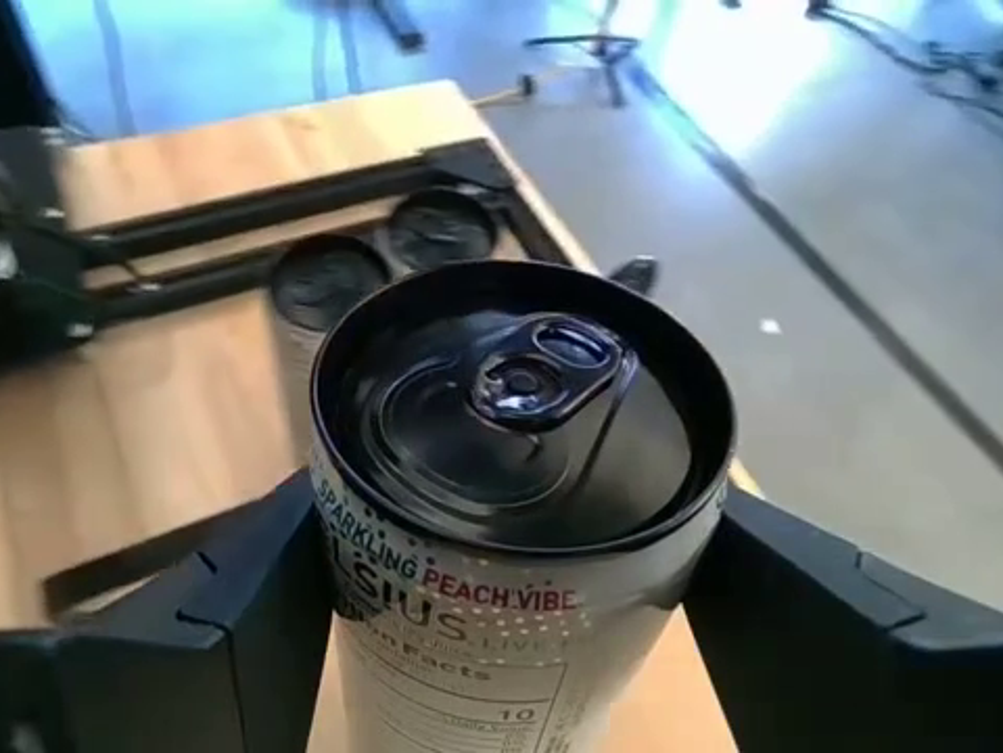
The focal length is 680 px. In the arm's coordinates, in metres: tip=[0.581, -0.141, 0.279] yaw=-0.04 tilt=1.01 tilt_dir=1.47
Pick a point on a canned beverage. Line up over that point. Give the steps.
Canned beverage: at (506, 503)
Going straight down, the gripper lands at: (522, 491)
Error right in the image ≈ -0.008 m
Error up in the image ≈ -0.017 m
Image right, in the arm's axes = (cos(yaw), sin(yaw)) = (cos(-0.04), sin(-0.04)) = (0.999, -0.040)
Image up, in the arm's axes = (-sin(yaw), cos(yaw)) = (0.040, 0.999)
Move = error right × image right + error up × image up = -0.008 × (0.999, -0.040) + (-0.017) × (0.040, 0.999) = (-0.009, -0.017) m
Target = tip + move = (0.581, -0.141) + (-0.009, -0.017) = (0.572, -0.158) m
Distance to move = √((-0.009)² + (-0.017)²) = 0.019 m
Lined up before the move (within 0.02 m)? 0.019 < 0.02, so yes
